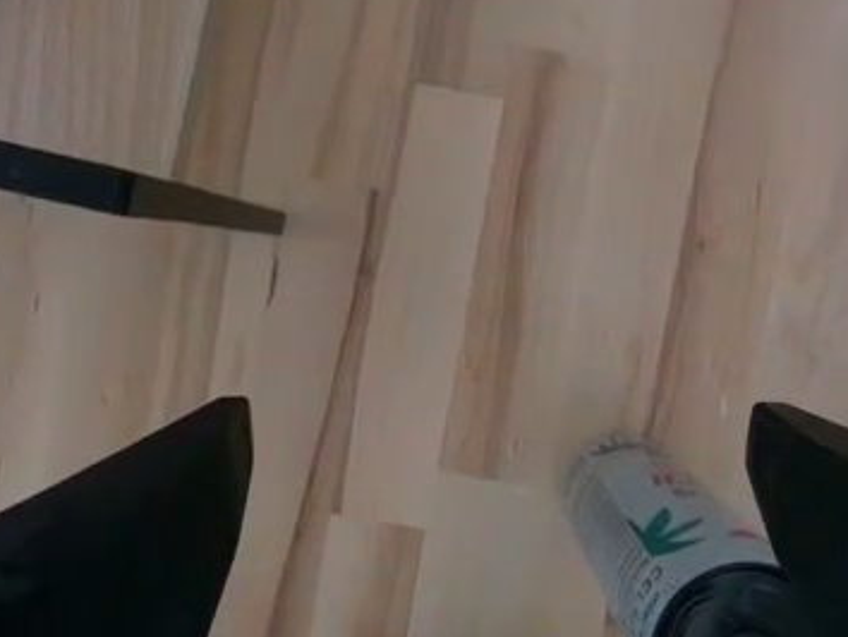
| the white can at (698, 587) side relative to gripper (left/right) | right |
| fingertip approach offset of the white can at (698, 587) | 7.7 centimeters |
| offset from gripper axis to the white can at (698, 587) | right by 5.7 centimeters, down by 8.9 centimeters |
